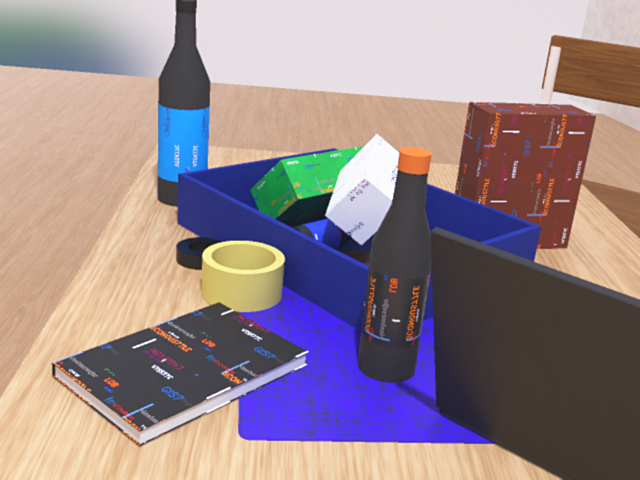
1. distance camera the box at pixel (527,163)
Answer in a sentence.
The range from the camera to the box at pixel (527,163) is 110.4 cm.
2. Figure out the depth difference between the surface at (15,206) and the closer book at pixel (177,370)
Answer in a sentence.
Compared with the book at pixel (177,370), the surface at (15,206) is farther from the lens by 222.2 cm.
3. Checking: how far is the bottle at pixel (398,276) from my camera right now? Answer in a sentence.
In this image, the depth of the bottle at pixel (398,276) is roughly 74.5 cm.
